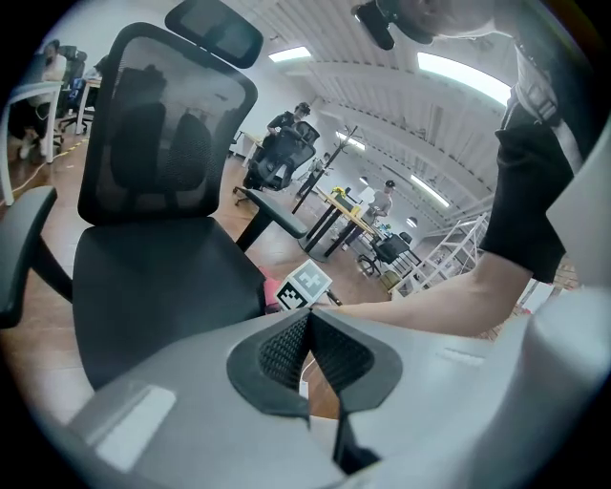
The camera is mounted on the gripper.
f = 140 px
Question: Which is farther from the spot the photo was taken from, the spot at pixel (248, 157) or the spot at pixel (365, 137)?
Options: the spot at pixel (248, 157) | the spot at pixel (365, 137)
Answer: the spot at pixel (365, 137)

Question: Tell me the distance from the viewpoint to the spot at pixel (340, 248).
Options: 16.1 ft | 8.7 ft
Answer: 8.7 ft

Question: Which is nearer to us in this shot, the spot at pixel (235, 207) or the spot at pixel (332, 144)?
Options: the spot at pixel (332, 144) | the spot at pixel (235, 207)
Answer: the spot at pixel (235, 207)

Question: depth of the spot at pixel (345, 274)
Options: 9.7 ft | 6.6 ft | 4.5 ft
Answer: 6.6 ft

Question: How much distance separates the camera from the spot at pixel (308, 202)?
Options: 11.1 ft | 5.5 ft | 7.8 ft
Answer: 11.1 ft

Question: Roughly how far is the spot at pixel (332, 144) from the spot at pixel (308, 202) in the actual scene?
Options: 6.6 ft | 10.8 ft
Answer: 6.6 ft

